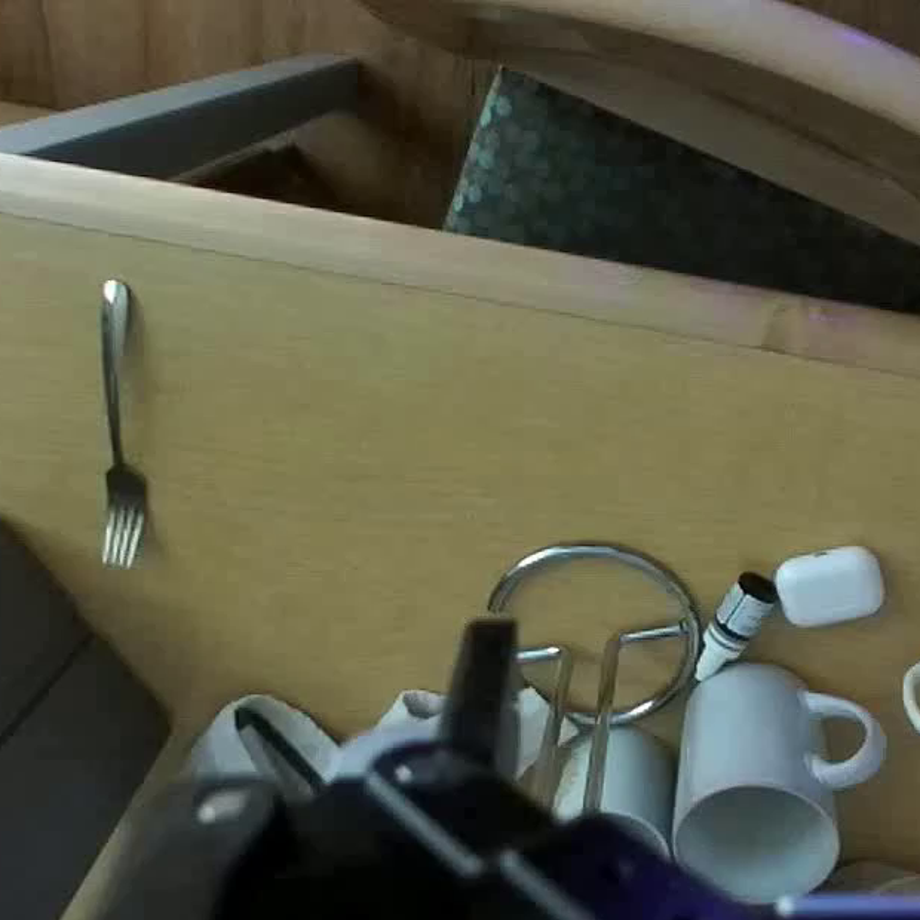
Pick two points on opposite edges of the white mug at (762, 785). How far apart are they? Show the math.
Physical size ≈ 10.0 cm
Endpoints: (681, 748), (834, 818)
Apparent size = √((834 − 681)² + (818 − 748)²) = 168 px
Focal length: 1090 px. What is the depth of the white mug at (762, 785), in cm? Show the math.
Depth = focal length × physical size / apparent size = 1090 × 10.0 / 168 = 64.9 cm
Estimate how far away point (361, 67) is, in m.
1.34
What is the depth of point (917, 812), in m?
0.73
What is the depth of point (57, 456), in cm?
65.4
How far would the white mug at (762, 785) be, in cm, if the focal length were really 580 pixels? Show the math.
Depth = focal length × physical size / apparent size = 580 × 10.0 / 168 = 34.5 cm
